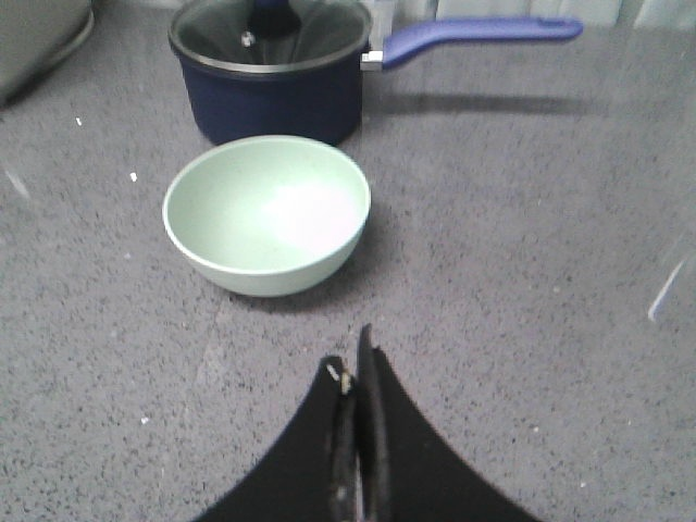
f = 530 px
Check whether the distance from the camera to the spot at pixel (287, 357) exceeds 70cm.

No.

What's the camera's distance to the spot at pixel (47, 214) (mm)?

417mm.

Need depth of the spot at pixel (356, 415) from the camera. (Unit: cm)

About 9.4cm from the camera.

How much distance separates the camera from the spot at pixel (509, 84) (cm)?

Its depth is about 54.9cm.

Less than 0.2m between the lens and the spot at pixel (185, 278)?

No.

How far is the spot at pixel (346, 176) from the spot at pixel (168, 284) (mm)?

Estimated: 145mm.

